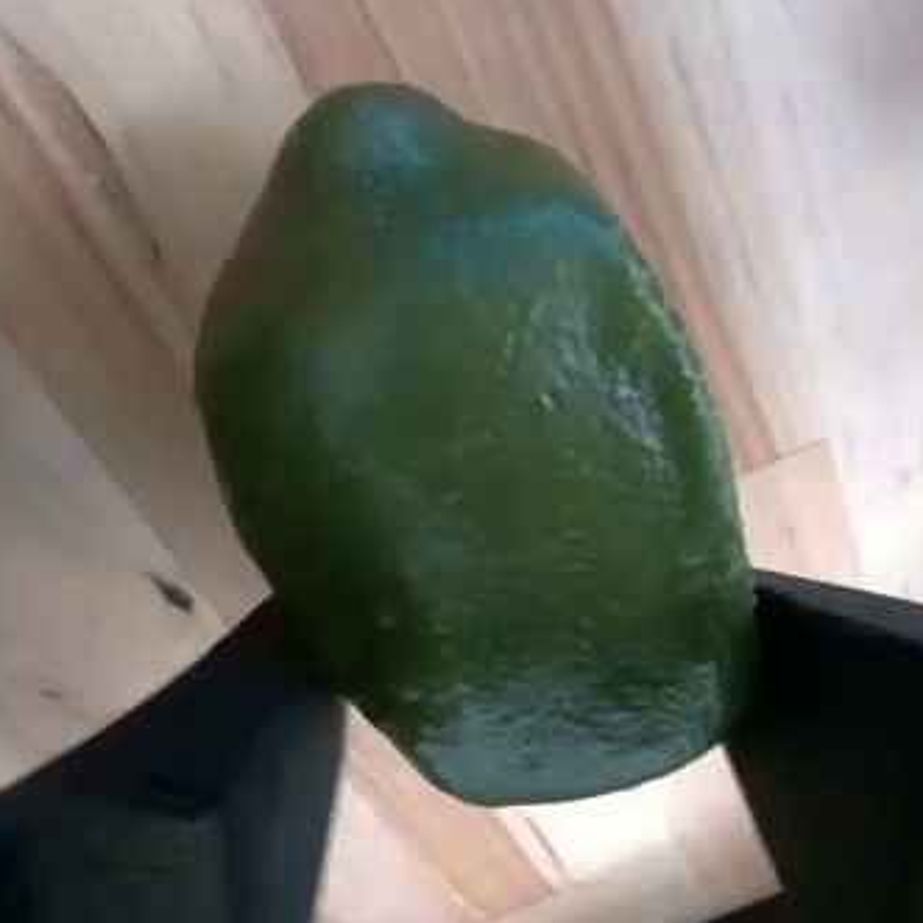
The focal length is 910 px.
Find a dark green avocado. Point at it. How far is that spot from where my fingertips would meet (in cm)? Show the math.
Where the fingertips would meet: pixel (518, 605), depth ~ 10.9 cm
Dark green avocado: pixel (475, 436), depth ~ 7.2 cm
Forward = object depth - fingertip depth = 7.2 - 10.9 = -3.7 cm
Right of the fingertips ~ -0.7 cm
Down from the fingertips ~ -2.0 cm
Distance = sqrt(forward**2 + right**2 + down**2) = sqrt((-3.7)**2 + (-0.7)**2 + (-2.0)**2) = 4.3 cm
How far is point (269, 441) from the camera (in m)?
0.075
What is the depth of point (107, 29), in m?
0.093
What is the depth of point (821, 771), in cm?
7.5
